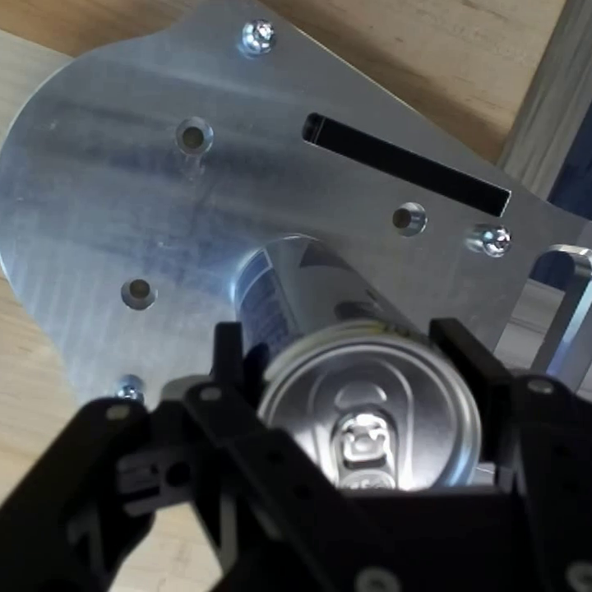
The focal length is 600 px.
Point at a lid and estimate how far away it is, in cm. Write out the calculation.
Location: (370, 400)
Edges: (262, 403), (477, 409)
Size in the image = √((477 − 262)² + (409 − 403)²) = 215 px
Actual size ≈ 5.1 cm
Distance from the camera = focal length × actual size ÷ size in the image = 600 × 5.1 ÷ 215 = 14.2 cm
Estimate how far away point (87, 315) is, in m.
0.258
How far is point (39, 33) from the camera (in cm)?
24.4
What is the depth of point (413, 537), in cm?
8.8
